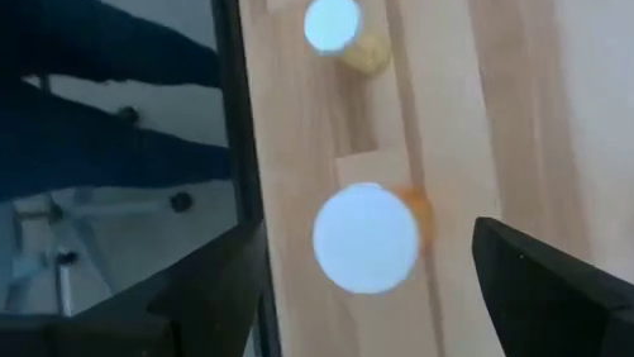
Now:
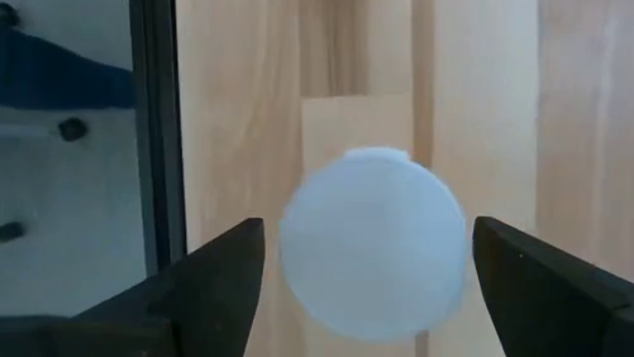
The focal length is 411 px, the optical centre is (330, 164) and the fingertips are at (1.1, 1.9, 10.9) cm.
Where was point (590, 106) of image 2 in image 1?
[528, 128]
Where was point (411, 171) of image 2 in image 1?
[379, 192]
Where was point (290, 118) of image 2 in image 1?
[330, 172]
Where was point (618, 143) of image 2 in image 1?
[552, 151]
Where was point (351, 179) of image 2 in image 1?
[348, 201]
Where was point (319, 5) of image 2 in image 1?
[339, 97]
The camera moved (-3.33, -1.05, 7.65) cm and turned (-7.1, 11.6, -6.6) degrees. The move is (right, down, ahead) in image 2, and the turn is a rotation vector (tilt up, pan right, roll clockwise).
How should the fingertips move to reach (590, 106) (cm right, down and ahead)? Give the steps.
Same point in image 1: (528, 128)
Lens distortion: small
Corrected for the turn = (528, 128) rotated by (7.1, -11.6, 6.6) degrees = (441, 98)
Parallax in x = 441 - 590 = -149 px
Pixels from centre = 441 - 330 = 111 px
Depth = (focal length * move right - pixels from centre * move ahead) / parallax = (411 * (-3.33) - 111 * 7.65) / (-149) = (-1368.63 - 849.15) / (-149) = -2217.78 / (-149) = 14.9 cm
Right of the camera = (x - centre x) * depth / focal length = (590 - 330) * 14.9 / 411 = 9.4 cm
Down from the camera = (y - centre y) * depth / focal length = (106 - 164) * 14.9 / 411 = -2.1 cm
Offset = (right, down, depth) - fingertips = (9.4, -2.1, 14.9) - (1.1, 1.9, 10.9) = (8.3, -4.0, 4.0) cm
Would the fingertips close on that exact spot? no
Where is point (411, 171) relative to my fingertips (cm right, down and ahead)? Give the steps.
Same point in image 1: (379, 192)
Lens distortion: small
Corrected for the turn = (379, 192) rotated by (7.1, -11.6, 6.6) degrees = (295, 142)
Parallax in x = 295 - 411 = -116 px
Pixels from centre = 295 - 330 = -35 px
Depth = (focal length * move right - pixels from centre * move ahead) / parallax = (411 * (-3.33) - (-35) * 7.65) / (-116) = (-1368.63 - (-267.75)) / (-116) = -1100.88 / (-116) = 9.5 cm
Right of the camera = (x - centre x) * depth / focal length = (411 - 330) * 9.5 / 411 = 1.9 cm
Down from the camera = (y - centre y) * depth / focal length = (171 - 164) * 9.5 / 411 = 0.2 cm
Offset = (right, down, depth) - fingertips = (1.9, 0.2, 9.5) - (1.1, 1.9, 10.9) = (0.8, -1.7, -1.4) cm
Would the fingertips close on that exact spot? no
